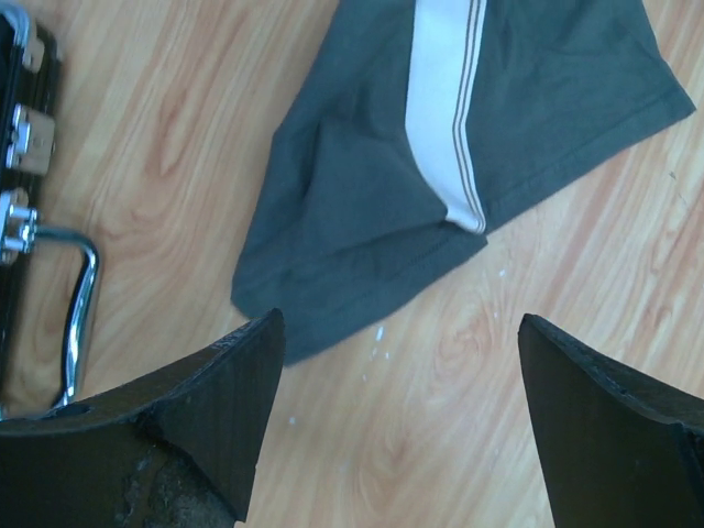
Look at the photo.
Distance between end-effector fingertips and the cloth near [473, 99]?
Around 0.172 m to the cloth near [473, 99].

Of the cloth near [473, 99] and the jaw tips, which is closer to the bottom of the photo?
The jaw tips are nearer the bottom of the photo than the cloth near [473, 99].

